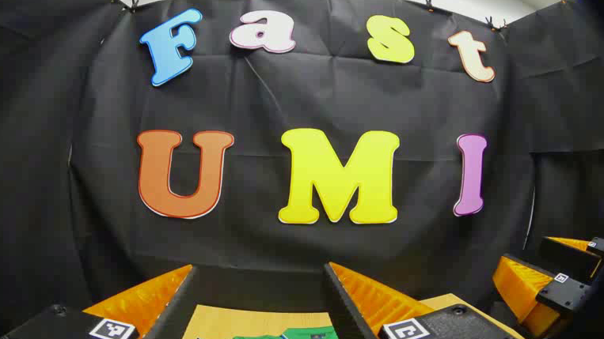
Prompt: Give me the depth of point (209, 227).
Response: roughly 0.622 m

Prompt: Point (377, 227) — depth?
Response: roughly 0.653 m

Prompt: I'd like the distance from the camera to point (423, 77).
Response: roughly 0.707 m

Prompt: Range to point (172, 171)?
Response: roughly 0.633 m

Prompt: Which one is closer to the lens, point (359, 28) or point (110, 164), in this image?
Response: point (110, 164)

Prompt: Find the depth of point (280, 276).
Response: roughly 0.623 m

